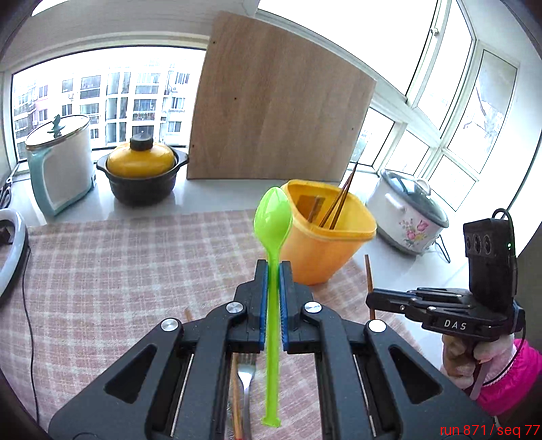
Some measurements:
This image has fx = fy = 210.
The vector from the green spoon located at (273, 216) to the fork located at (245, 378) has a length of 21 centimeters.
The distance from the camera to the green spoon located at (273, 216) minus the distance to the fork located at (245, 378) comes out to -6 centimeters.
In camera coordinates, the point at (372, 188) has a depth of 85 centimeters.
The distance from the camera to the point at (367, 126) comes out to 84 centimeters.
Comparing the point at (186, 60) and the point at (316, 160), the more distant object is the point at (316, 160).
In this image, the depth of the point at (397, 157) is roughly 114 centimeters.
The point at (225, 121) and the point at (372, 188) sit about 69 centimeters from each other.
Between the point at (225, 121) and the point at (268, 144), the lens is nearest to the point at (225, 121).
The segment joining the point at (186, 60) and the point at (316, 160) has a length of 49 centimeters.
